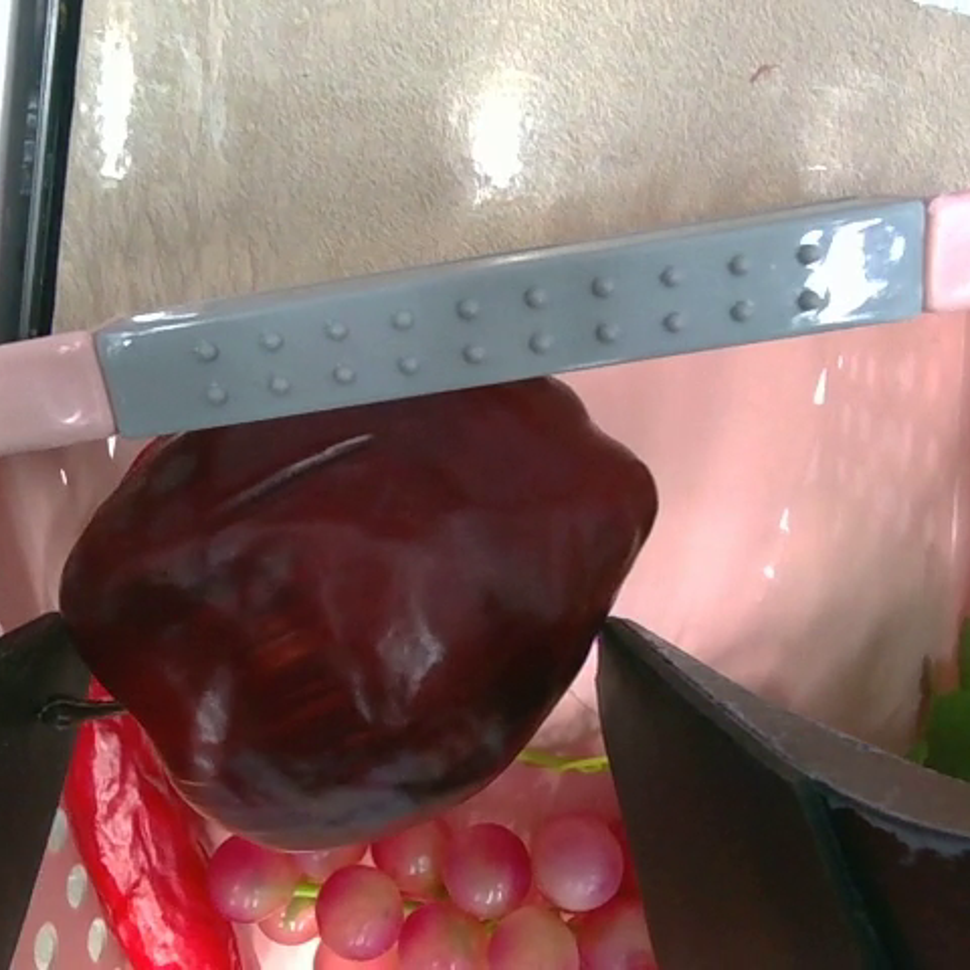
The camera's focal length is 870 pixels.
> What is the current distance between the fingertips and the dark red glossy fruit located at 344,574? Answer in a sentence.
The separation between the fingertips and the dark red glossy fruit located at 344,574 measures 4.5 cm.
